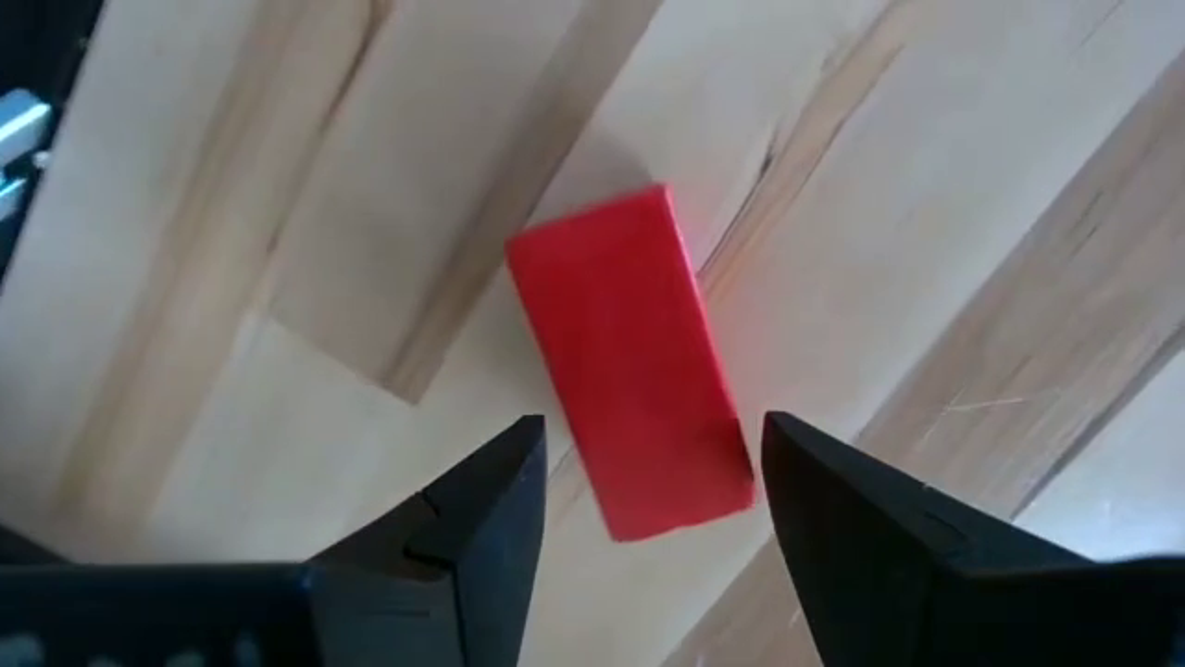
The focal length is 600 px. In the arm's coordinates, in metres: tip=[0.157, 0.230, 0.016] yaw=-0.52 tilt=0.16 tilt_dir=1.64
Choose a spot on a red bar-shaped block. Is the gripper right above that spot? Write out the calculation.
Red bar-shaped block: at (636, 360)
Spot straight below the gripper: (661, 437)
Gap right in the picture ≈ -0.005 m
Gap up in the picture ≈ 0.015 m
Picture right, in the arm's axes = (cos(yaw), sin(yaw)) = (cos(-0.52), sin(-0.52)) = (0.868, -0.497)
Picture up, in the arm's axes = (-sin(yaw), cos(yaw)) = (0.497, 0.868)
Move = gap right × picture right + gap up × picture up = -0.005 × (0.868, -0.497) + 0.015 × (0.497, 0.868) = (0.003, 0.016) m
Goal = tip + move = (0.157, 0.230) + (0.003, 0.016) = (0.160, 0.246) m
Length of the move = √(0.003² + 0.016²) = 0.016 m
Lined up (within 0.02 m)? 0.016 < 0.02, so yes
